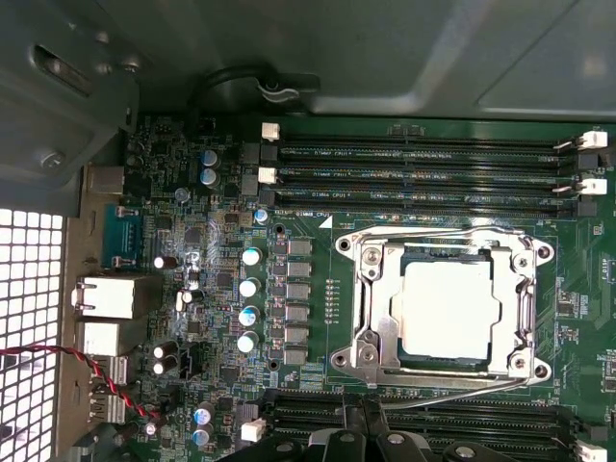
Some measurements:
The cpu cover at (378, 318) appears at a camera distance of 17.8 centimetres.
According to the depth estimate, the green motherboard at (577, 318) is 17.9 centimetres from the camera.
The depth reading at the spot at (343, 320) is 18.5 centimetres.
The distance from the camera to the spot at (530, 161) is 18.0 centimetres.
